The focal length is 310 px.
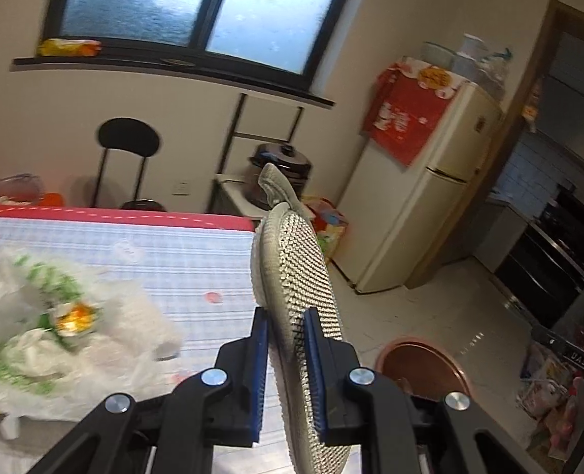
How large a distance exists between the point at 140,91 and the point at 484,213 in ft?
9.265

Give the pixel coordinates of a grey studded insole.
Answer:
(300, 322)

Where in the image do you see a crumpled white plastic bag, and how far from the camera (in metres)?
[46,337], 0.222 metres

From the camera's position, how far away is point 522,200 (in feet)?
9.593

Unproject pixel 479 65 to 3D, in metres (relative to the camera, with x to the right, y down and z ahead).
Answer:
(0.970, -0.889, 1.219)

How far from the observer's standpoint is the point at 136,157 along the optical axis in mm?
1275

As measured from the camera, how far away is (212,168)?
60.64 inches

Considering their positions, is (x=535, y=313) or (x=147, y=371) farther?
(x=535, y=313)

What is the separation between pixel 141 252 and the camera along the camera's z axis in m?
0.505

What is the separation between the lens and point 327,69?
5.029ft

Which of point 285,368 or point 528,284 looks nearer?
point 285,368

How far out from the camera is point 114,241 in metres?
0.498

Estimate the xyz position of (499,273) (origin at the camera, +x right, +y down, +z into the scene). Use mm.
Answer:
(2218, 379, 2799)

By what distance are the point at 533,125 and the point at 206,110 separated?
1.924 metres

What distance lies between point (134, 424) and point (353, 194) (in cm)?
189.2

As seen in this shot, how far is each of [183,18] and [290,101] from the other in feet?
2.279

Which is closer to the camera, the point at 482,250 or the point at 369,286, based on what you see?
the point at 369,286

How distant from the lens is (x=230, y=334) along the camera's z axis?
1.443ft

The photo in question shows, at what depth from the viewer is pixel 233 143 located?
4.917ft
